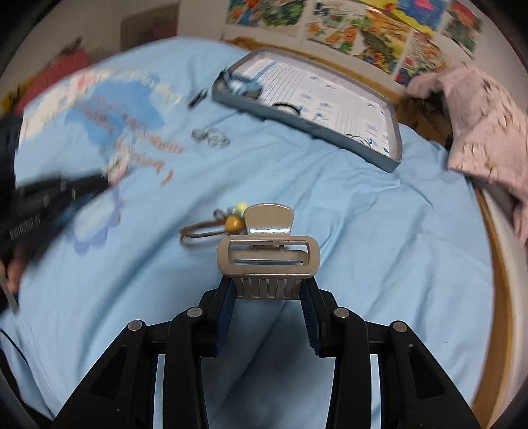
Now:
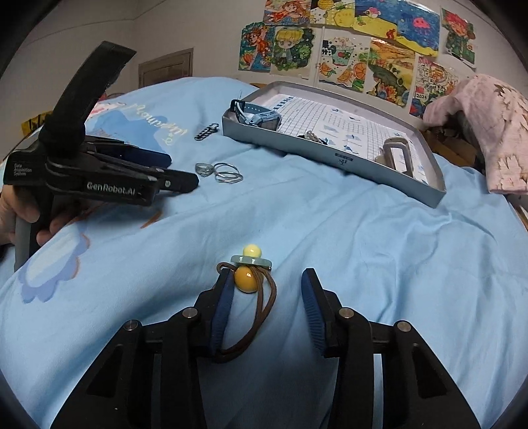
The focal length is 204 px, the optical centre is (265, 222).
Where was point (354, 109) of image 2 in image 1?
[333, 78]
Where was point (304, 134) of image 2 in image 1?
[282, 103]
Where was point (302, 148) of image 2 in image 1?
[279, 116]
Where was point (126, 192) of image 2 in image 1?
moved
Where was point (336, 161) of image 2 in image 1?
[307, 127]
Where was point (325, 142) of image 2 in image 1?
[299, 110]
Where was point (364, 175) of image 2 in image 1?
[330, 140]
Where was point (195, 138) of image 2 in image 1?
[189, 104]
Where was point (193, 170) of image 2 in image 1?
[190, 136]
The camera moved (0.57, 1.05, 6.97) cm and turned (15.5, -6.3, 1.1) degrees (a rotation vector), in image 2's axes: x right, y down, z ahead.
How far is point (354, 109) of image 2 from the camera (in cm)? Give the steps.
Same point in image 1: (333, 78)
Lens distortion: too large to triangulate
Depth ≈ 37.2 cm
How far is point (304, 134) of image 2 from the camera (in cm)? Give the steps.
Same point in image 1: (282, 103)
Lens distortion: too large to triangulate
Depth ≈ 28.9 cm
